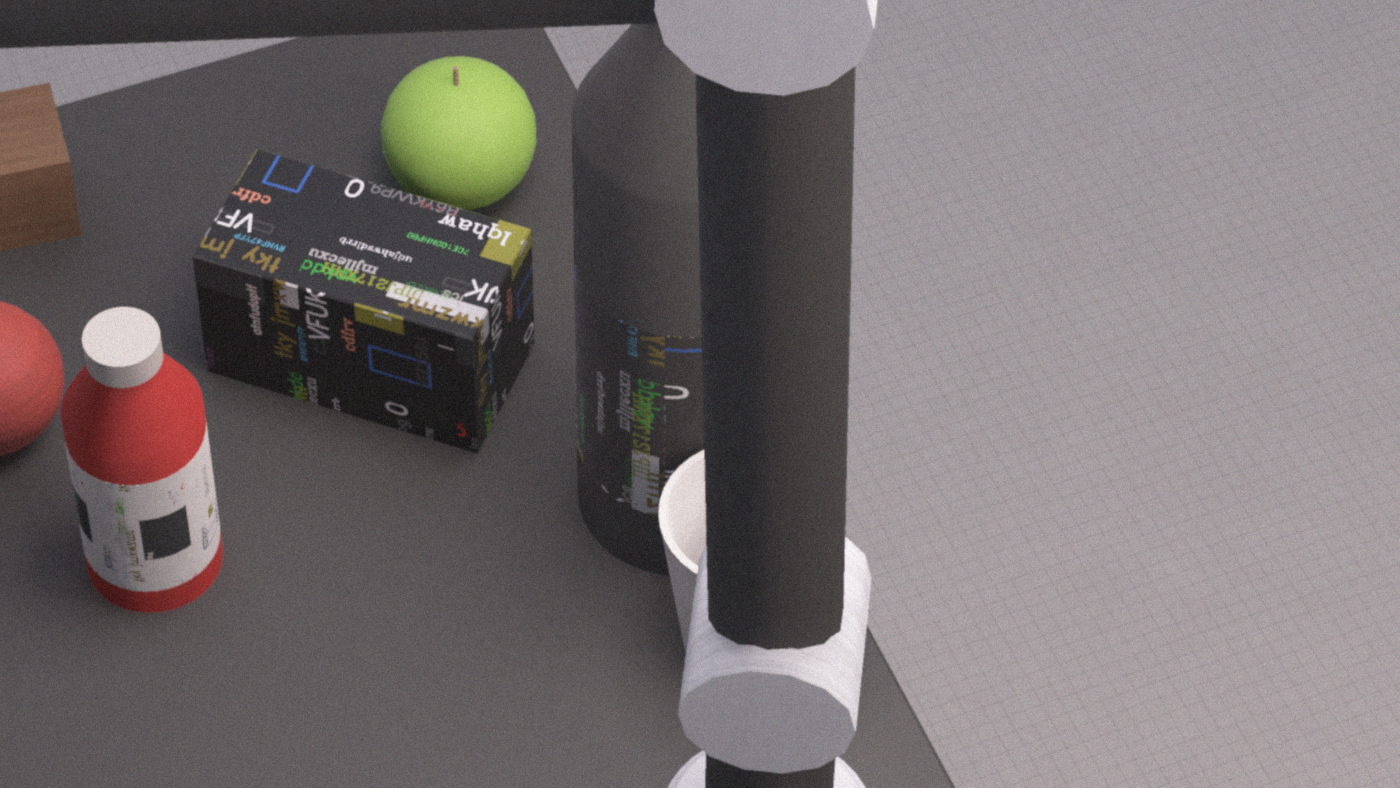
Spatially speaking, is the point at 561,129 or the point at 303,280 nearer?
the point at 303,280

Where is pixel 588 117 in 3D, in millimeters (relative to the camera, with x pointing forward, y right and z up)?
(1508, -41, 103)

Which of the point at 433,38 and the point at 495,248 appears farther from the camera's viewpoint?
the point at 433,38

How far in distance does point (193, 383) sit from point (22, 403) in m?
0.107

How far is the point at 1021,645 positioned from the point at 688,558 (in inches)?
31.92

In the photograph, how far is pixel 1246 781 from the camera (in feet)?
7.726

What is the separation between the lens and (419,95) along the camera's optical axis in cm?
176.2

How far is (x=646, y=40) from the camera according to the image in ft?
4.852

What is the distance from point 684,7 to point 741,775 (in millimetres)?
415

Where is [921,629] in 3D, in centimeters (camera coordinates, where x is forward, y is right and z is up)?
(242.0, 13.2, -14.1)

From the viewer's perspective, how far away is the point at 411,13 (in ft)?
3.924

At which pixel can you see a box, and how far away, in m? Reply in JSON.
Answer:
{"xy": [366, 300], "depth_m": 1.667}

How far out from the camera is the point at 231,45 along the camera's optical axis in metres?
2.713

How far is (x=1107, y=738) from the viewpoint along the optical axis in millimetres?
2373

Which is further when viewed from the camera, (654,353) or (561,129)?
(561,129)

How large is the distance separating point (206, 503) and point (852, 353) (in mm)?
969

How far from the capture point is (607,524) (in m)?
1.669

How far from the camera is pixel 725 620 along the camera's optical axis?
4.702 feet
